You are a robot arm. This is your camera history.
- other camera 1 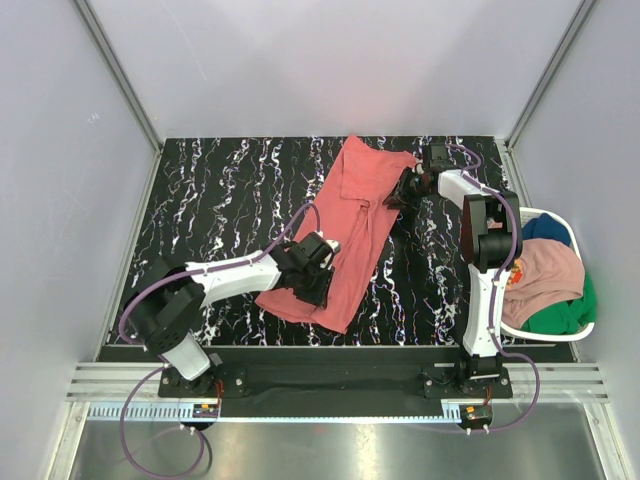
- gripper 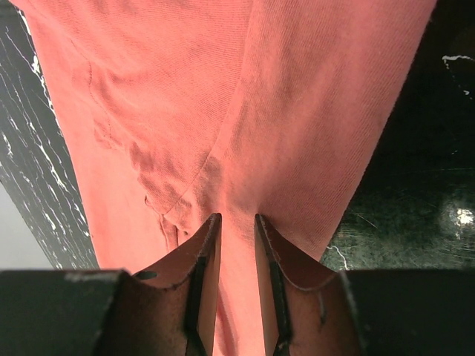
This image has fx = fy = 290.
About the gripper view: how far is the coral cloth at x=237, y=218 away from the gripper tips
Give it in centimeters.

0.8

